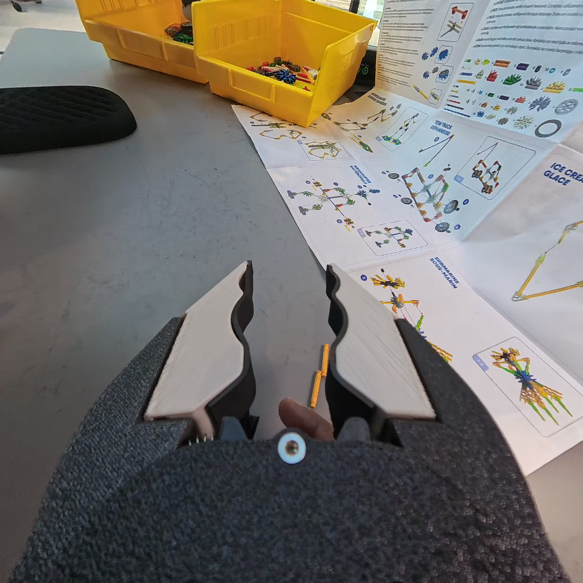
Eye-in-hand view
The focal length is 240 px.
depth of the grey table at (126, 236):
229 millimetres
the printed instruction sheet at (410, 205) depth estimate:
319 millimetres
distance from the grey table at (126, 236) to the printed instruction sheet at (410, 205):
328 millimetres
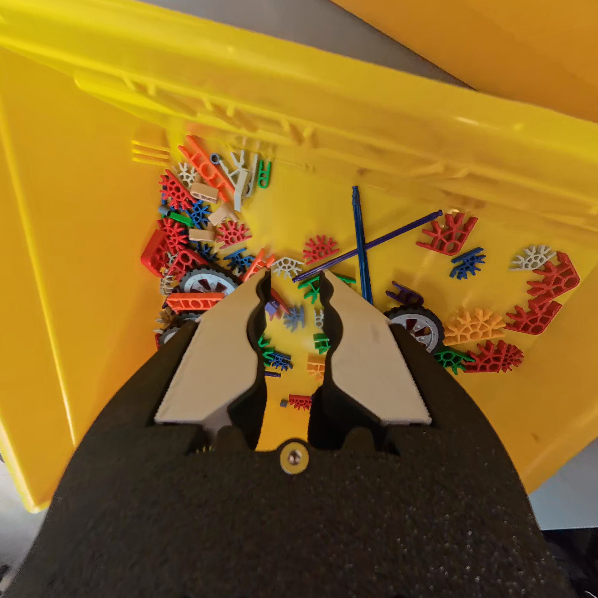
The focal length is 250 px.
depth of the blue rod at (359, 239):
148 millimetres
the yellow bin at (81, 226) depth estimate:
112 millimetres
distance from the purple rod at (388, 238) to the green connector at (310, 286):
57 millimetres
